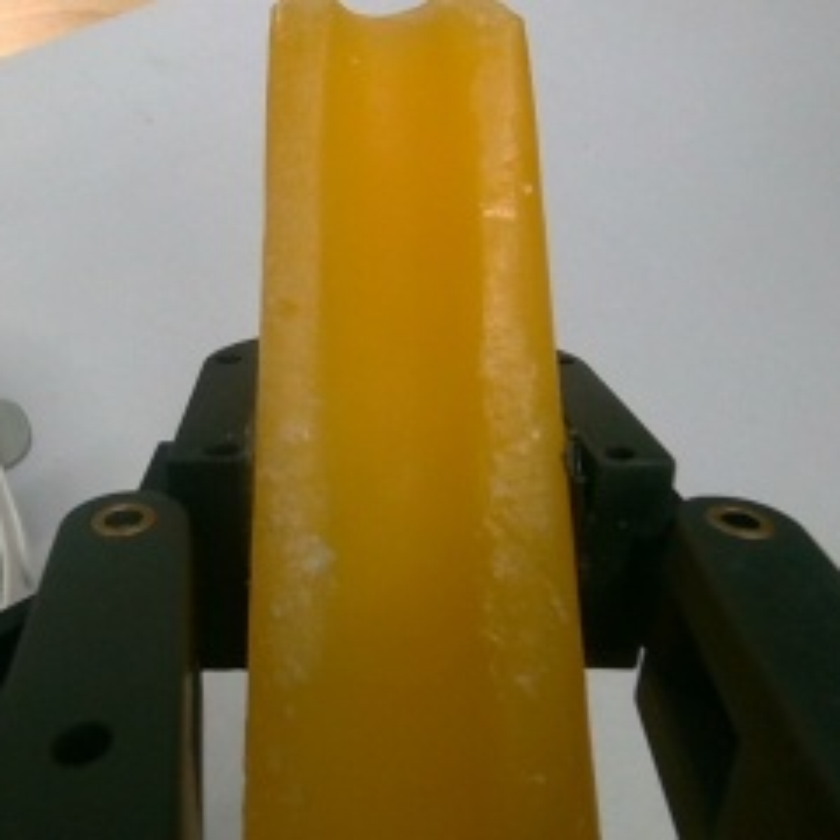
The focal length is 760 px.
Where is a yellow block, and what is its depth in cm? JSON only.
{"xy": [418, 698], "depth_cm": 7.0}
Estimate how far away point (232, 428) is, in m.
0.09
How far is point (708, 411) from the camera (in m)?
0.28
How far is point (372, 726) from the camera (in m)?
0.07
